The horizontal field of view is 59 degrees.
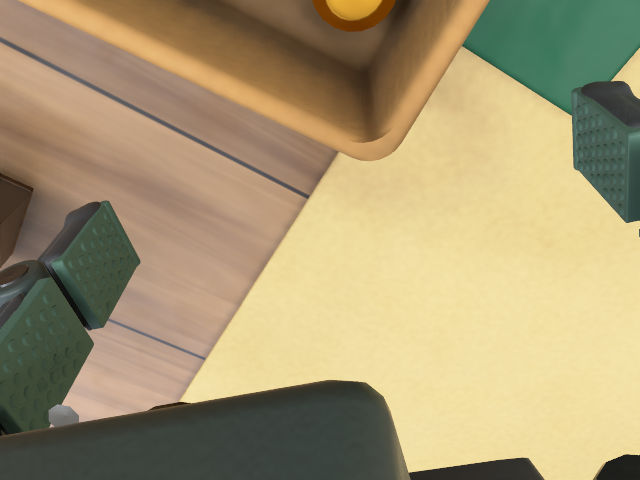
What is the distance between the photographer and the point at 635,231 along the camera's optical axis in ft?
1.00

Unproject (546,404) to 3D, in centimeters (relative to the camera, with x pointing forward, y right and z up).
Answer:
(38.1, 15.3, -11.1)

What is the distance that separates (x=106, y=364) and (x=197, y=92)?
20.3cm

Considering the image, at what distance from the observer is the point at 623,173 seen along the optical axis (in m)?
0.13

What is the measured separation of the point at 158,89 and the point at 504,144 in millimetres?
172

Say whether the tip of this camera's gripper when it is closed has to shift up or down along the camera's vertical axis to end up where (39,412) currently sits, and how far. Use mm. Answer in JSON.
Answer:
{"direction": "down", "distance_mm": 57}

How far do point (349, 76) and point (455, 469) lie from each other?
0.649 feet

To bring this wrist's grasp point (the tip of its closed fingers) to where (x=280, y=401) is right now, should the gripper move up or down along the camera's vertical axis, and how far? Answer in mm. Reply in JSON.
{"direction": "down", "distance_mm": 27}

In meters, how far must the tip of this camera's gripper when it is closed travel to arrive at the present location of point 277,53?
0.07

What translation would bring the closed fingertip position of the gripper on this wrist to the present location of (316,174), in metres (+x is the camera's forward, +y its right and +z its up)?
(0.125, -0.006, 0.017)

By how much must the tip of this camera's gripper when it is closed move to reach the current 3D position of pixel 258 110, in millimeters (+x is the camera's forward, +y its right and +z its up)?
(6, -24, 23)

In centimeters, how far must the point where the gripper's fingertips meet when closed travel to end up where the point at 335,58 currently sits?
9.3

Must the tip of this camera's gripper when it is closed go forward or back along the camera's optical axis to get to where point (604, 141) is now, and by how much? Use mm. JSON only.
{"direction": "back", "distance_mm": 32}

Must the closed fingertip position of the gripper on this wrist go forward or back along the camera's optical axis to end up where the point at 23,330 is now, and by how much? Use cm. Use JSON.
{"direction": "back", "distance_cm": 4.2}

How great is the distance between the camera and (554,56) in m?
0.25

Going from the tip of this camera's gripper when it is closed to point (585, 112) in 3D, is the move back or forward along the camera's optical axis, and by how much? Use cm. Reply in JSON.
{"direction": "back", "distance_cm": 2.5}

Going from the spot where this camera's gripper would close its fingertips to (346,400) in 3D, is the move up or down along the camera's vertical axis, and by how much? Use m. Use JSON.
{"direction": "down", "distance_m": 0.026}

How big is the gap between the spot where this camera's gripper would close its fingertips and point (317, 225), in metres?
0.14

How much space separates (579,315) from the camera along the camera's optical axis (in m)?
0.34

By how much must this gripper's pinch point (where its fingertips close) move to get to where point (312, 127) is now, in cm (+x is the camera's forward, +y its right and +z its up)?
(0.8, -0.7, 1.8)
